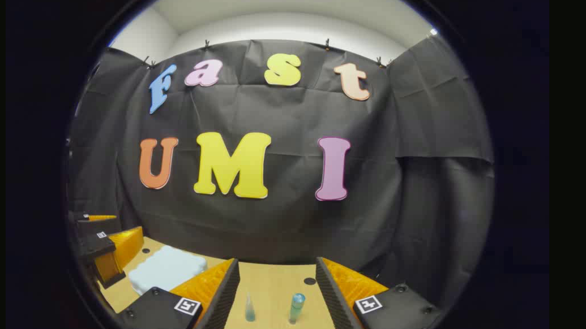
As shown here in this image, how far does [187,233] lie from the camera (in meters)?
0.750

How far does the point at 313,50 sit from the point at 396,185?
100.7 cm

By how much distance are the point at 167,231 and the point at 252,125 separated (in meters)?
0.806

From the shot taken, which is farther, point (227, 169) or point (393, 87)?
point (393, 87)

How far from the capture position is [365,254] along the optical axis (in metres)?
0.785

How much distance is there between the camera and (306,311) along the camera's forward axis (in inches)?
16.08

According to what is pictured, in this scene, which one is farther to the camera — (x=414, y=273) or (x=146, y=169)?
(x=146, y=169)

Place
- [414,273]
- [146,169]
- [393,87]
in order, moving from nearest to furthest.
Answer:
[414,273] → [146,169] → [393,87]

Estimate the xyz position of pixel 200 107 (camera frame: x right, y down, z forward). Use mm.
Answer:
(-472, -351, 801)

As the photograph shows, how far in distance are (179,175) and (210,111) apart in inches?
16.04

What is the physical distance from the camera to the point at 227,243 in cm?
74.5

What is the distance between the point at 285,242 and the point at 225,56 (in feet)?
4.068

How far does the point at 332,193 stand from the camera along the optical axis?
77.5 centimetres

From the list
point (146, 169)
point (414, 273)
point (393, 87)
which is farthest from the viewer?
point (393, 87)

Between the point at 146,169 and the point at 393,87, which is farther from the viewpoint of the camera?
the point at 393,87

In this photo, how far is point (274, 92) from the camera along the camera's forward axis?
0.837m

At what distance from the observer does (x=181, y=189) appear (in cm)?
77.4

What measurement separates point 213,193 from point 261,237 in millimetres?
330

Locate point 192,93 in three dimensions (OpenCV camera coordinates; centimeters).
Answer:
(-54.5, -46.8, 80.5)

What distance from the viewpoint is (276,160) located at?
0.786 meters

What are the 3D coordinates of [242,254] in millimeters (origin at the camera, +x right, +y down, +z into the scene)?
(-247, 498, 747)

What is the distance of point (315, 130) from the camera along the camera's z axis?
82.0 centimetres

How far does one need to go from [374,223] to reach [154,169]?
4.045 feet
